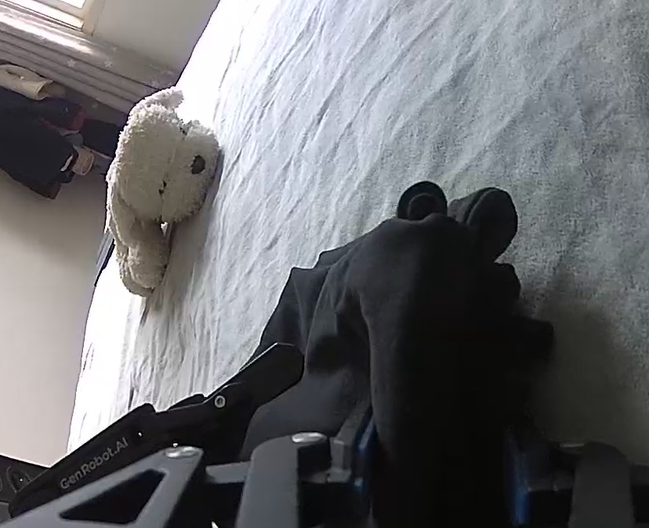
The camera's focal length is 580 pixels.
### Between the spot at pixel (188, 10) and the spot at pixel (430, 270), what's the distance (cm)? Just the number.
270.1

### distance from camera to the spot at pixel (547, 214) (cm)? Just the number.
16.2

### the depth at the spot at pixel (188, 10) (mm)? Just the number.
2464

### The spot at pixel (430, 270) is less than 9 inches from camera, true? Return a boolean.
True

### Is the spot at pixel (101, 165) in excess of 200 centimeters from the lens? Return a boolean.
True

